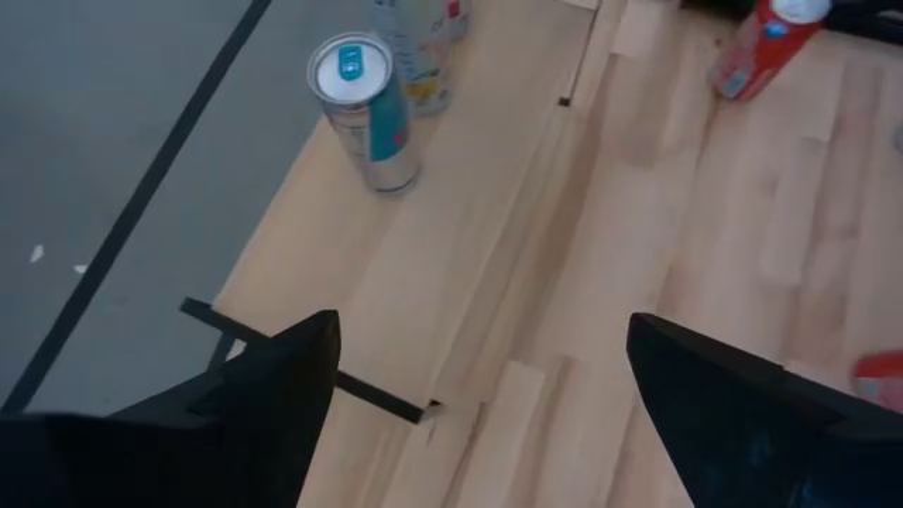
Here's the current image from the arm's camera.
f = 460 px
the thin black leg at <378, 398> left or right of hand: left
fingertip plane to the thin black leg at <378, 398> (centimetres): 16.5
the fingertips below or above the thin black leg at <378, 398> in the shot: above
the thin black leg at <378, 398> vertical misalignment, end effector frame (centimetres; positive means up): -14.2
